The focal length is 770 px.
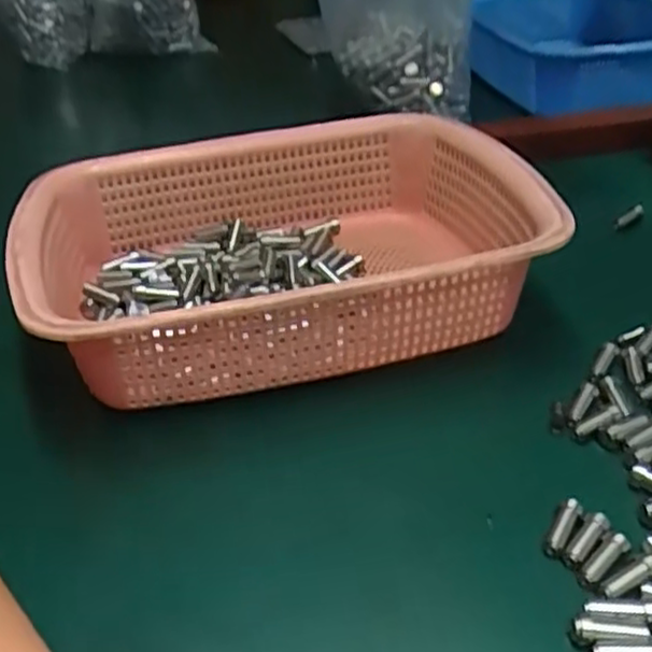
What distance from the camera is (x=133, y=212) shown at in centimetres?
38.2

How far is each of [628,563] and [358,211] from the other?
330mm

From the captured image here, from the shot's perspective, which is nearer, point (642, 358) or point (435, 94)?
point (642, 358)

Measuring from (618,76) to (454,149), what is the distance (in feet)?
0.838

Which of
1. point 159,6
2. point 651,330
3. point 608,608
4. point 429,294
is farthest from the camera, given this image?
point 159,6

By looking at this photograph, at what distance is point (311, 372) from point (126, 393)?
0.099 metres

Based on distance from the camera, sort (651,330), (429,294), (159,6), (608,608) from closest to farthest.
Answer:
(608,608) < (429,294) < (651,330) < (159,6)

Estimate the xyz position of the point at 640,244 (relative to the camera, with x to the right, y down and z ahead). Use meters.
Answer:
(0.215, -0.055, 0.539)

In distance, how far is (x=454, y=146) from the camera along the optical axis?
0.513 metres

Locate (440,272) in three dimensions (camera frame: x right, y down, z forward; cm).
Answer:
(5.6, -2.6, 38.2)

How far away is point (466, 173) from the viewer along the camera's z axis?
0.509m

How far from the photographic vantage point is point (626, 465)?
0.358 m

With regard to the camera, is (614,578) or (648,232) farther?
(648,232)

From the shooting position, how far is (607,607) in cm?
29.1

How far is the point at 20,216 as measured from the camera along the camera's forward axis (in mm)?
463

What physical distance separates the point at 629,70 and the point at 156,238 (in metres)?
0.474

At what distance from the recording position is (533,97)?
0.708 meters

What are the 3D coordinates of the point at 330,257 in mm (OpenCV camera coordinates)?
(3, -46, 520)

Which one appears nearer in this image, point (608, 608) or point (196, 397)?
point (608, 608)

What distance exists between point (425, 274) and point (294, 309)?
0.067m

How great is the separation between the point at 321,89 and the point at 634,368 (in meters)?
0.772

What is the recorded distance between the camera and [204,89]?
4.090 ft

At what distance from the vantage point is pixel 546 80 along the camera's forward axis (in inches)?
27.12
